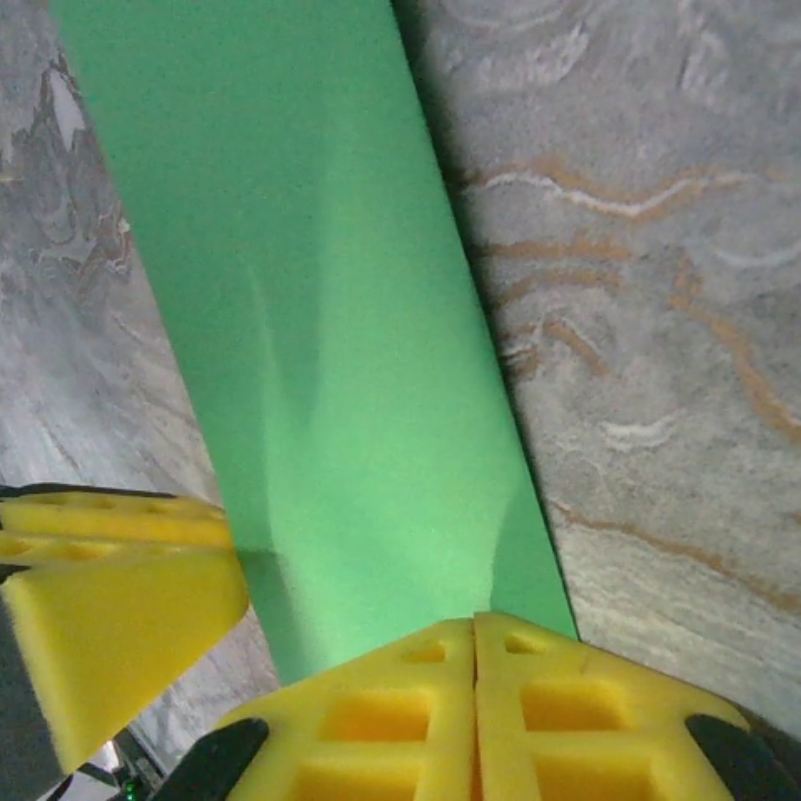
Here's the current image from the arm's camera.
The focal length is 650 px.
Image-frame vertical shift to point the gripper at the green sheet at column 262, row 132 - up
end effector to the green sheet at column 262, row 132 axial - 24 millimeters
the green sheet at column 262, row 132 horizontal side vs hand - left
